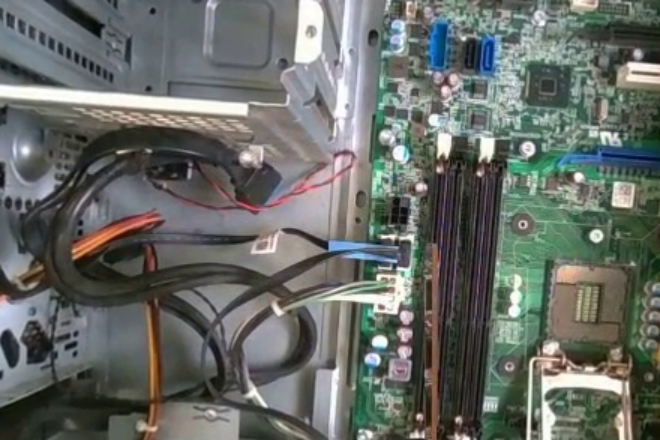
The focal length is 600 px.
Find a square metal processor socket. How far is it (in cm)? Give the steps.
Pixel: (587, 301)
Opposite edges: (586, 341), (590, 266)
Size in the image = sqrt((590 - 586)**2 + (341 - 266)**2) = 75 px
Actual size ~ 3.9 cm
Distance = focal length * actual size / size in the image = 600 * 3.9 / 75 = 31.2 cm
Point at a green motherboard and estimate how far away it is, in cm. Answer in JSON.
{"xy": [656, 135], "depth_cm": 30.6}
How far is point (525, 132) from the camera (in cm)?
30.4
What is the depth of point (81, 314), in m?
0.306
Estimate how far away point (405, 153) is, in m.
0.301
